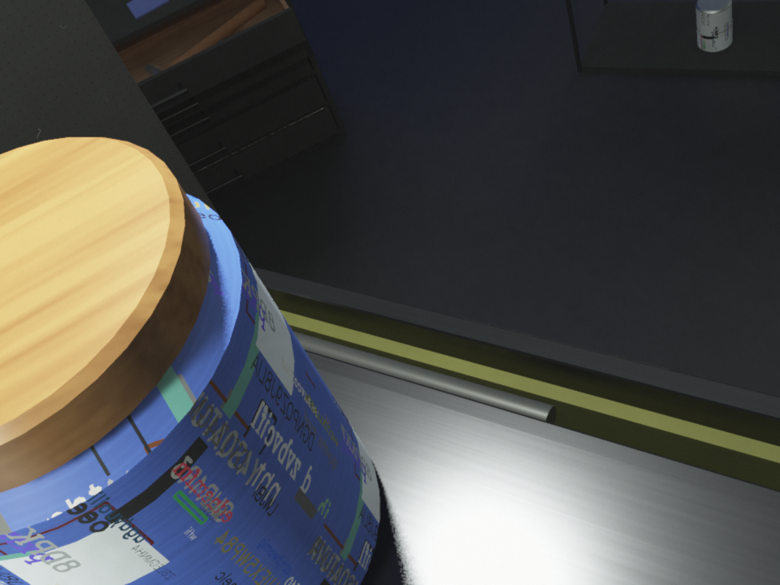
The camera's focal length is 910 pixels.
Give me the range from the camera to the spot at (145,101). 90.7 centimetres
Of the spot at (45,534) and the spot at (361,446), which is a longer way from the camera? The spot at (361,446)
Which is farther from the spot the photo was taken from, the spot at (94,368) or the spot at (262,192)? The spot at (262,192)
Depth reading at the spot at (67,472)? 15.7 centimetres
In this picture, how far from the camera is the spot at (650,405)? 43.3 centimetres
